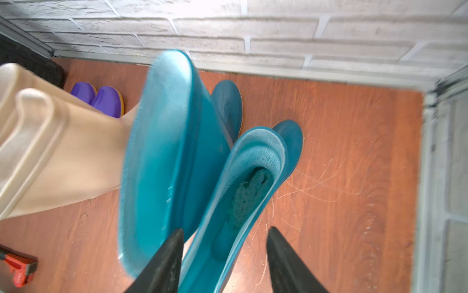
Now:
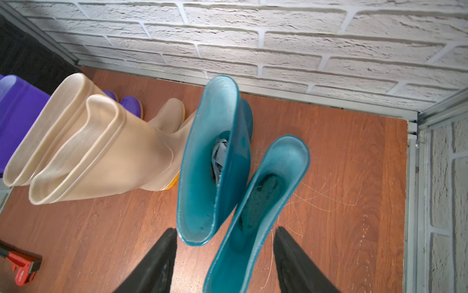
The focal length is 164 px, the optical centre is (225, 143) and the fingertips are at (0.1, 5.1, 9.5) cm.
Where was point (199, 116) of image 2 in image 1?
[147, 107]
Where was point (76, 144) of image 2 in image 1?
[15, 151]
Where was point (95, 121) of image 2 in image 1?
[33, 121]
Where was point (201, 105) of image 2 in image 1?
[145, 93]
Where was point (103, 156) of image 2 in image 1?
[47, 163]
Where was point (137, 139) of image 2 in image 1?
[93, 138]
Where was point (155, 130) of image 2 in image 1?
[122, 125]
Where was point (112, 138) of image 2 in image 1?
[54, 141]
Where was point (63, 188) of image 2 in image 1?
[3, 204]
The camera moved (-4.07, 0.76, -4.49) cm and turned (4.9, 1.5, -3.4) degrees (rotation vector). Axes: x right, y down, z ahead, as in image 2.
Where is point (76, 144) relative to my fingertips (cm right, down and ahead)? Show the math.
Match in image 1: (15, 151)
Lens distortion: small
Without the rotation = (15, 151) rotated by (-4.9, -1.5, 3.4) degrees = (2, 153)
Disparity in x = 2 - 76 = -74 px
Pixels from centre = 2 - 225 = -223 px
Depth = (focal length × move right - pixels from centre × move ahead) / disparity = (164 × (-4.07) - (-223) × (-4.49)) / (-74) = (-667.48 - 1001.27) / (-74) = -1668.75 / (-74) = 22.6 cm
Right of the camera = (x - centre x) × depth / focal length = (76 - 225) × 22.6 / 164 = -20.5 cm
Down from the camera = (y - centre y) × depth / focal length = (144 - 143) × 22.6 / 164 = 0.1 cm
Offset = (right, down, depth) - fingertips = (-20.5, 0.1, 22.6) - (0.1, 5.1, 9.5) = (-20.6, -5.0, 13.1) cm
If I closed now, would that point be between the fingertips? no
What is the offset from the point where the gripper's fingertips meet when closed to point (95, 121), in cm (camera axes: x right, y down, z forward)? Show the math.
Match in image 1: (33, 121)
Lens distortion: small
Without the rotation = (33, 121) rotated by (-4.9, -1.5, 3.4) degrees = (26, 123)
Disparity in x = 26 - 95 = -69 px
Pixels from centre = 26 - 225 = -199 px
Depth = (focal length × move right - pixels from centre × move ahead) / disparity = (164 × (-4.07) - (-199) × (-4.49)) / (-69) = (-667.48 - 893.51) / (-69) = -1560.99 / (-69) = 22.6 cm
Right of the camera ≈ -18.0 cm
Down from the camera ≈ -2.9 cm
Offset = (right, down, depth) - fingertips = (-18.0, -2.9, 22.6) - (0.1, 5.1, 9.5) = (-18.1, -8.0, 13.1) cm
If I closed now, would that point be between the fingertips? no
